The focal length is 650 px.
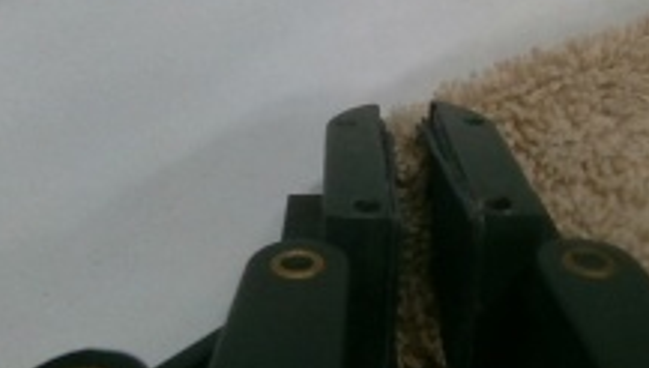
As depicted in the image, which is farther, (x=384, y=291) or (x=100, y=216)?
(x=100, y=216)

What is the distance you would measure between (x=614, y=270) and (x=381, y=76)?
0.224 feet

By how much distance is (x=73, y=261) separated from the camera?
105 mm

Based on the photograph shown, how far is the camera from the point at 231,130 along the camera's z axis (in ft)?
0.380

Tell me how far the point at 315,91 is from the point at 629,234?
0.058m

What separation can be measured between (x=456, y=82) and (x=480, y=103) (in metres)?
0.018

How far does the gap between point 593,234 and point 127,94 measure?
8.1 cm

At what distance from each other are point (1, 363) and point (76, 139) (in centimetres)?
3.6

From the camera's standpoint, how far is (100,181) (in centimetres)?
10.9

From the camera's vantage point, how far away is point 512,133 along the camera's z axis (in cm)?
10.2

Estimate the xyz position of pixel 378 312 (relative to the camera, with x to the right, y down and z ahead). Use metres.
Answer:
(0.006, 0.014, 0.075)

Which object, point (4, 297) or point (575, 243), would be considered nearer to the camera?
point (575, 243)

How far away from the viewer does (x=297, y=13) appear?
12.5cm

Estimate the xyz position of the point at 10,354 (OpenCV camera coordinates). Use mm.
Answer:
(-46, 25, 99)

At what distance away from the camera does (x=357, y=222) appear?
0.072m

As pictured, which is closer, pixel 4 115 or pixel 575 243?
pixel 575 243

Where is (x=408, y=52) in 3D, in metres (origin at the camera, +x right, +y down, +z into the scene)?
(0.017, -0.026, 0.126)

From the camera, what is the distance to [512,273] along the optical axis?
0.072 meters

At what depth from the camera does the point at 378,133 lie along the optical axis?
9.2cm

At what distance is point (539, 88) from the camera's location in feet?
0.344
